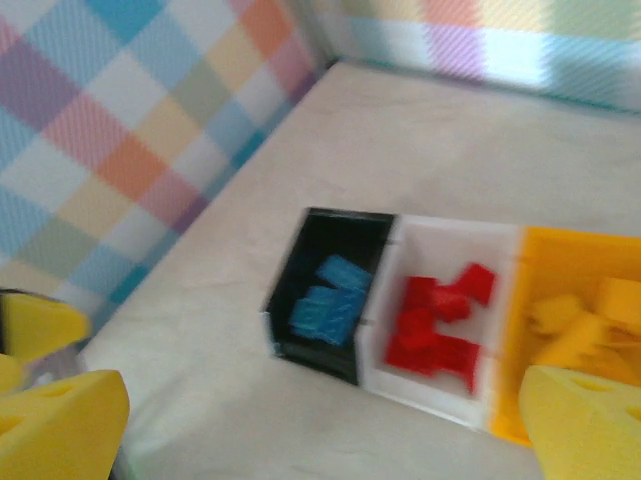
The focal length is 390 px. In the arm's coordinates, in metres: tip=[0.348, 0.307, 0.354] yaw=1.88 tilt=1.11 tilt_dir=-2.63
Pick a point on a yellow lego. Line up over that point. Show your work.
Yellow lego: pixel (619, 295)
Spot straight below the gripper: (469, 479)
Error right in the picture: about 0.155 m
Error up in the picture: about 0.127 m
Picture right, in the arm's axes = (cos(yaw), sin(yaw)) = (cos(1.88), sin(1.88)) = (-0.304, 0.953)
Picture up, in the arm's axes = (-sin(yaw), cos(yaw)) = (-0.953, -0.304)
Move = error right * picture right + error up * picture up = 0.155 * (-0.304, 0.953) + 0.127 * (-0.953, -0.304) = (-0.168, 0.109) m
Goal = tip + move = (0.348, 0.307) + (-0.168, 0.109) = (0.180, 0.416) m
Distance to move = sqrt((-0.168)^2 + 0.109^2) = 0.200 m
Lined up before moving (within 0.02 m)? 0.200 >= 0.02, so no
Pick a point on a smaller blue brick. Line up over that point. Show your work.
Smaller blue brick: pixel (337, 270)
Spot straight below the gripper: (469, 479)
Error right in the picture: about -0.108 m
Error up in the picture: about 0.230 m
Picture right, in the arm's axes = (cos(yaw), sin(yaw)) = (cos(1.88), sin(1.88)) = (-0.304, 0.953)
Picture up, in the arm's axes = (-sin(yaw), cos(yaw)) = (-0.953, -0.304)
Move = error right * picture right + error up * picture up = -0.108 * (-0.304, 0.953) + 0.230 * (-0.953, -0.304) = (-0.186, -0.173) m
Goal = tip + move = (0.348, 0.307) + (-0.186, -0.173) = (0.162, 0.134) m
Distance to move = sqrt((-0.186)^2 + (-0.173)^2) = 0.254 m
Lined up before moving (within 0.02 m)? 0.254 >= 0.02, so no
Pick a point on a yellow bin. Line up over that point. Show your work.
Yellow bin: pixel (562, 262)
Spot straight below the gripper: (469, 479)
Error right in the picture: about 0.124 m
Error up in the picture: about 0.164 m
Picture right, in the arm's axes = (cos(yaw), sin(yaw)) = (cos(1.88), sin(1.88)) = (-0.304, 0.953)
Picture up, in the arm's axes = (-sin(yaw), cos(yaw)) = (-0.953, -0.304)
Move = error right * picture right + error up * picture up = 0.124 * (-0.304, 0.953) + 0.164 * (-0.953, -0.304) = (-0.194, 0.068) m
Goal = tip + move = (0.348, 0.307) + (-0.194, 0.068) = (0.154, 0.375) m
Distance to move = sqrt((-0.194)^2 + 0.068^2) = 0.206 m
Lined up before moving (within 0.02 m)? 0.206 >= 0.02, so no
